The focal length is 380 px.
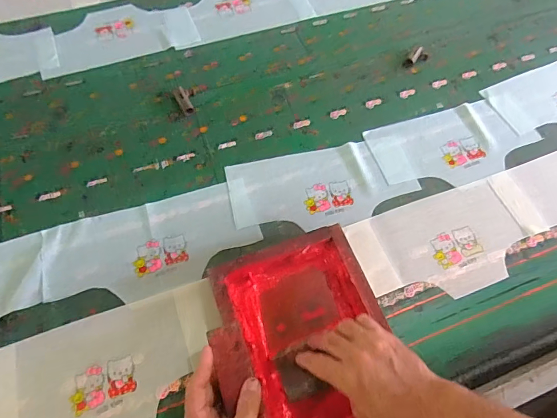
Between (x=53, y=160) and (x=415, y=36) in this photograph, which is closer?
(x=53, y=160)

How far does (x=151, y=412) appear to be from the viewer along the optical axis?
499mm

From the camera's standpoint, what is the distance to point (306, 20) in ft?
2.860

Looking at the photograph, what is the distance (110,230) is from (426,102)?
2.086ft

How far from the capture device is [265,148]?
702mm

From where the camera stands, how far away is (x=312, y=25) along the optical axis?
34.09 inches

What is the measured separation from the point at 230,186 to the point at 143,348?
28.4cm

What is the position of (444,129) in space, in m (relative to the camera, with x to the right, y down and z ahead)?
(0.318, -0.152, 0.720)

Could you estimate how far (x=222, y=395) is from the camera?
453 millimetres

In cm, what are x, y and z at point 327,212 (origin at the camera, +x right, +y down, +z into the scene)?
(8.3, 0.6, 63.7)

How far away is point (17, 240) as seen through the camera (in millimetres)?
606

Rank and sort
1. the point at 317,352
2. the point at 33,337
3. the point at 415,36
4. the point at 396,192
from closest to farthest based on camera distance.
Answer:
the point at 317,352 < the point at 33,337 < the point at 396,192 < the point at 415,36

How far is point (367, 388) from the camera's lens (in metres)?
0.391

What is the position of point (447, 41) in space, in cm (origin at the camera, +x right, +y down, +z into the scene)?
(37.9, -37.4, 84.1)

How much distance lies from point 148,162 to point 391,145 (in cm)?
44.4

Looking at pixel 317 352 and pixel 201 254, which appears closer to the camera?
pixel 317 352

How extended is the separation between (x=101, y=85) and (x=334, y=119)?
0.477m

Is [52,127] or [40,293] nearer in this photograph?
[40,293]

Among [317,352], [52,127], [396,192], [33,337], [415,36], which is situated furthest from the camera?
[415,36]

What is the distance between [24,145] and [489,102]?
2.940ft

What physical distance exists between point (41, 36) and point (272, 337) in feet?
2.676

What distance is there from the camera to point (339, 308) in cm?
56.0

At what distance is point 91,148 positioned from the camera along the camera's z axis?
0.704 metres
